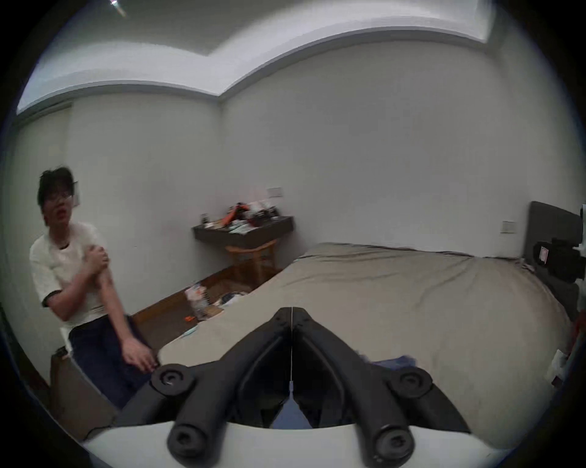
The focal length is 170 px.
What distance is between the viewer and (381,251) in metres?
1.21

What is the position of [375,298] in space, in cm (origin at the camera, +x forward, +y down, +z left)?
(71.3, 29.7, -37.9)

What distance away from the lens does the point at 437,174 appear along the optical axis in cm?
91.9

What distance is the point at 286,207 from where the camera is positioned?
1.70m

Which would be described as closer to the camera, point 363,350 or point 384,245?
point 363,350

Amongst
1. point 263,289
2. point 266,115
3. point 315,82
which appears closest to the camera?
point 263,289

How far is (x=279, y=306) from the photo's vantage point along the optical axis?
755 millimetres

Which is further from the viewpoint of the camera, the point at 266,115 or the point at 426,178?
the point at 266,115

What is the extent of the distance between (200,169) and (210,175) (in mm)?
139

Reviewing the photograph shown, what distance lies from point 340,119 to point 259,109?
916mm

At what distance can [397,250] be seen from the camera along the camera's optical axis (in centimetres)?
120.3

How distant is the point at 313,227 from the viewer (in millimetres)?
1601

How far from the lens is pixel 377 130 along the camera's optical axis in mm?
1059

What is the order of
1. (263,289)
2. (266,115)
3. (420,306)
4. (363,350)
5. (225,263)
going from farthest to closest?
(225,263), (266,115), (263,289), (420,306), (363,350)

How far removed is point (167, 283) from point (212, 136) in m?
1.83

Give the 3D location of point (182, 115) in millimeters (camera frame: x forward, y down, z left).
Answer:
(1422, -1385, 1283)

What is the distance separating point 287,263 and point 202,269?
1032 millimetres

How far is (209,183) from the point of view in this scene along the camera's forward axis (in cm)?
187.7

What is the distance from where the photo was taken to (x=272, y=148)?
158.5cm

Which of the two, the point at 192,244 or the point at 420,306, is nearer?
the point at 420,306

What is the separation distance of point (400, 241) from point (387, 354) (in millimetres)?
1017

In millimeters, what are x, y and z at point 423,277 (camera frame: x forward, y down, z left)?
(786, 243, -737)

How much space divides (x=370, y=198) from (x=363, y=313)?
0.92 metres
